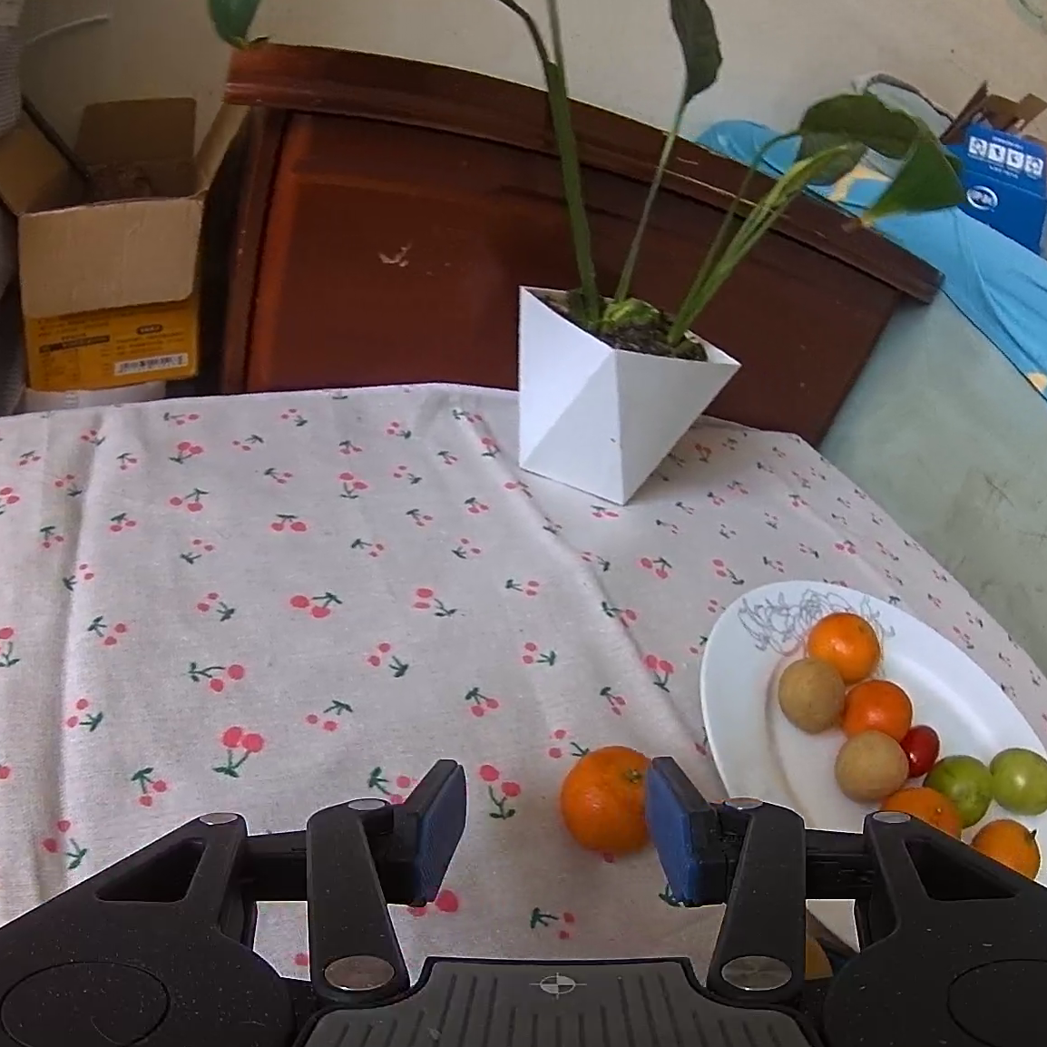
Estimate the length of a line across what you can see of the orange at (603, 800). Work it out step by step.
True size ~ 3.0 cm
Opposite edges: (603, 747), (603, 854)
Size in the image = 854 - 747 = 107 px
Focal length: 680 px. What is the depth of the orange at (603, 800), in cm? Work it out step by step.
Depth = focal length * true size / size in the image = 680 * 3.0 / 107 = 19.1 cm
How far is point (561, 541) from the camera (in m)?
0.29
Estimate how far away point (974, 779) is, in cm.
21.2
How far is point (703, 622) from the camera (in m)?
0.28
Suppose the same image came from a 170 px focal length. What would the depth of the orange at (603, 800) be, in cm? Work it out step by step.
Depth = focal length * true size / size in the image = 170 * 3.0 / 107 = 4.8 cm
